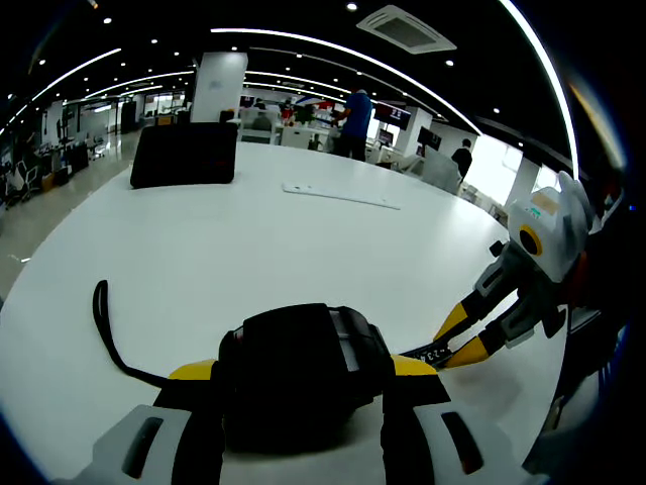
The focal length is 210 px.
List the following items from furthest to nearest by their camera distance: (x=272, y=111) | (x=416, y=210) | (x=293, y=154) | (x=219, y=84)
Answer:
(x=219, y=84), (x=272, y=111), (x=293, y=154), (x=416, y=210)

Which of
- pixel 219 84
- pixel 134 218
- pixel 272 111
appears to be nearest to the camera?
pixel 134 218

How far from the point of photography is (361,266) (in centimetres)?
26.3

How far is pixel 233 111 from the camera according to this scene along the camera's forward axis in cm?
391.5

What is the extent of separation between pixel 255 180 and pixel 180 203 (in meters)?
0.182

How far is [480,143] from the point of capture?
155.75 inches

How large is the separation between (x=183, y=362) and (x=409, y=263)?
30.4 cm

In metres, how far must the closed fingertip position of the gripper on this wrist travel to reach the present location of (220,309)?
0.097

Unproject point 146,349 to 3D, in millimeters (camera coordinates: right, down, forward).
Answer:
(-125, 71, 116)

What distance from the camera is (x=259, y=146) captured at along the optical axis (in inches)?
30.75

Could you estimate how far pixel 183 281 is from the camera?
0.178 meters

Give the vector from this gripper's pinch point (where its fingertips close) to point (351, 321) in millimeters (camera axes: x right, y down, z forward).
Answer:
(11, -34, -40)

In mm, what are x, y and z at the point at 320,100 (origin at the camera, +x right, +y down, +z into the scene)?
(258, -4732, 5321)

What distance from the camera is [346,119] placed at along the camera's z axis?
2409 mm

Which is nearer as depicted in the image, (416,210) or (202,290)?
(202,290)

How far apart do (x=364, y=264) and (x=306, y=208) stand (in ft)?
0.503

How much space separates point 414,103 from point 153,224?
23.785 ft

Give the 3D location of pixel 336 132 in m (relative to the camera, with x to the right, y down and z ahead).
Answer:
(0.348, -1.739, 2.680)

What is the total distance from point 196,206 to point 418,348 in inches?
13.55

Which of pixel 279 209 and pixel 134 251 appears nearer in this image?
pixel 134 251

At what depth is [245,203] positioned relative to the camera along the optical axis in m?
0.329

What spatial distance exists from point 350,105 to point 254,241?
281.7 centimetres

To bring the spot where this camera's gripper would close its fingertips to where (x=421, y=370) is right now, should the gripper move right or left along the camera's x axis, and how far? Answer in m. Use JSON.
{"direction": "right", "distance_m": 0.049}

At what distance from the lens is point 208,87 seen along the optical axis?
3512 mm

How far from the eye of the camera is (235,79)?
363.1 centimetres

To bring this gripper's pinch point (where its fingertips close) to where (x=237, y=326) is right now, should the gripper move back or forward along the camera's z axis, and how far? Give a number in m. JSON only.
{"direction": "forward", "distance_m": 0.043}
